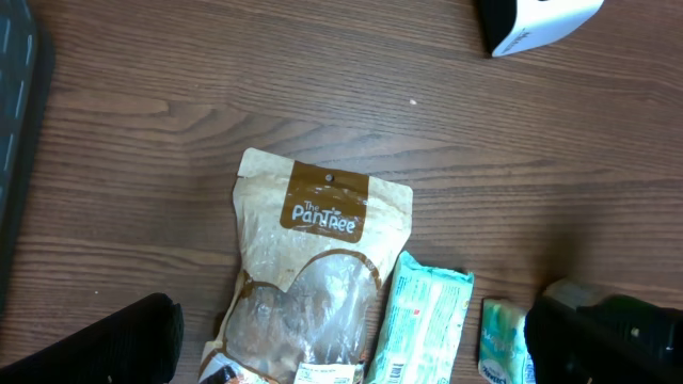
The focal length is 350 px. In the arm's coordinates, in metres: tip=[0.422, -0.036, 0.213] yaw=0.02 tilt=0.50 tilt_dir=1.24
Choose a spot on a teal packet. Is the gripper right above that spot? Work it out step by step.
Teal packet: pixel (430, 294)
Going straight down, the gripper lands at: (298, 236)
Error right in the image ≈ 0.116 m
Error up in the image ≈ -0.053 m
Image right, in the arm's axes = (cos(yaw), sin(yaw)) = (cos(0.02), sin(0.02)) = (1.000, 0.020)
Image up, in the arm's axes = (-sin(yaw), cos(yaw)) = (-0.020, 1.000)
Move = error right × image right + error up × image up = 0.116 × (1.000, 0.020) + (-0.053) × (-0.020, 1.000) = (0.117, -0.051) m
Target = tip + move = (0.422, -0.036) + (0.117, -0.051) = (0.539, -0.087) m
Length of the move = √(0.117² + (-0.051)²) = 0.128 m
Lined up (within 0.02 m)? 0.128 ≥ 0.02, so no
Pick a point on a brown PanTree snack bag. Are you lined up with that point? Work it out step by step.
Brown PanTree snack bag: pixel (323, 218)
Going straight down, the gripper lands at: (298, 236)
Error right in the image ≈ 0.021 m
Error up in the image ≈ 0.015 m
Image right, in the arm's axes = (cos(yaw), sin(yaw)) = (cos(0.02), sin(0.02)) = (1.000, 0.020)
Image up, in the arm's axes = (-sin(yaw), cos(yaw)) = (-0.020, 1.000)
Move = error right × image right + error up × image up = 0.021 × (1.000, 0.020) + 0.015 × (-0.020, 1.000) = (0.021, 0.015) m
Target = tip + move = (0.422, -0.036) + (0.021, 0.015) = (0.443, -0.021) m
Length of the move = √(0.021² + 0.015²) = 0.026 m
Lined up (within 0.02 m)? 0.026 ≥ 0.02, so no
